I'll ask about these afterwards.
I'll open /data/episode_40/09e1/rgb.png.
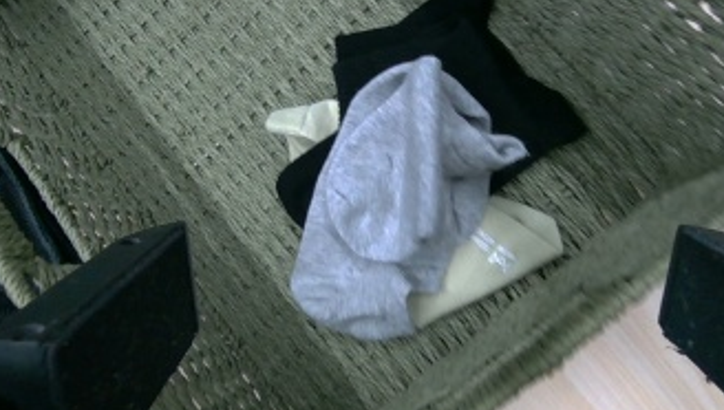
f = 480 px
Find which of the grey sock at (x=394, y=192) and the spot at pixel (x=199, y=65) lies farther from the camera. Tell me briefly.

The spot at pixel (x=199, y=65) is further.

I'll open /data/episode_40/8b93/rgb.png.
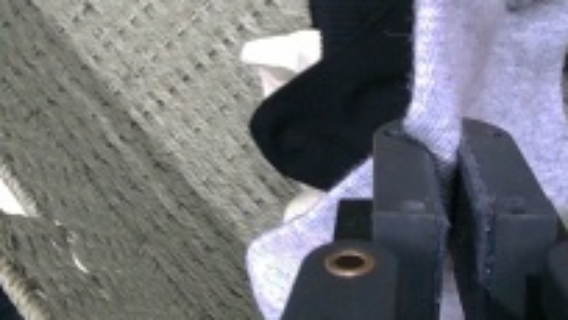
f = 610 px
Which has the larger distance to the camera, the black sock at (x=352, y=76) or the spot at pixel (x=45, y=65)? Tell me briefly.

The spot at pixel (x=45, y=65) is more distant.

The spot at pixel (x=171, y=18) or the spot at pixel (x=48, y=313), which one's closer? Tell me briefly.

Looks like the spot at pixel (x=48, y=313).

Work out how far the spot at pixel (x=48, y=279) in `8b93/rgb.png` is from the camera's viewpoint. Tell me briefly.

It's roughly 0.234 metres from the lens.

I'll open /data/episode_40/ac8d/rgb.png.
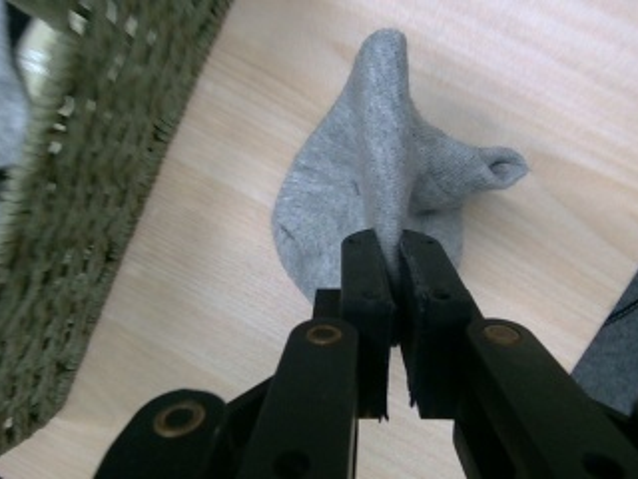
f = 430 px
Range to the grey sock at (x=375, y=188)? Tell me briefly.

Estimated at 0.112 metres.

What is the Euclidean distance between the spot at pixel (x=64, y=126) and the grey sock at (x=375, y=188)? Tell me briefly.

The distance is about 0.090 metres.

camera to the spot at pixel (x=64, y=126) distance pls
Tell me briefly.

It's 0.127 metres away.

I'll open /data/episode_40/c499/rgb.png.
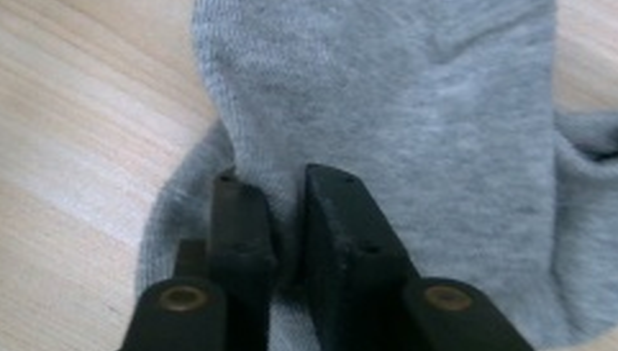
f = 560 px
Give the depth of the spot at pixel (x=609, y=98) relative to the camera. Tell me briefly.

Looks like 0.131 metres.

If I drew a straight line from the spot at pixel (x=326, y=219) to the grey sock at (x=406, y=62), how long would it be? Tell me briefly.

Close to 0.036 metres.

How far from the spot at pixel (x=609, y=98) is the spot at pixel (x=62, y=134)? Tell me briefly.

0.128 metres or so.

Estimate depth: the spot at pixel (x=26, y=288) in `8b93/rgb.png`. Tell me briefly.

Its depth is about 0.218 metres.

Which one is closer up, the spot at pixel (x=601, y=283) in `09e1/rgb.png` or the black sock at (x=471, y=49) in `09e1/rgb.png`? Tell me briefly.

The spot at pixel (x=601, y=283) in `09e1/rgb.png` is closer.

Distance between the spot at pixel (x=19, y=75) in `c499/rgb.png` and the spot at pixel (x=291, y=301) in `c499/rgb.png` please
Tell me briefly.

Roughly 0.092 metres in a straight line.

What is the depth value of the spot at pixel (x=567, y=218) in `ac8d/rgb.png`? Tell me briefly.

Its depth is about 0.162 metres.

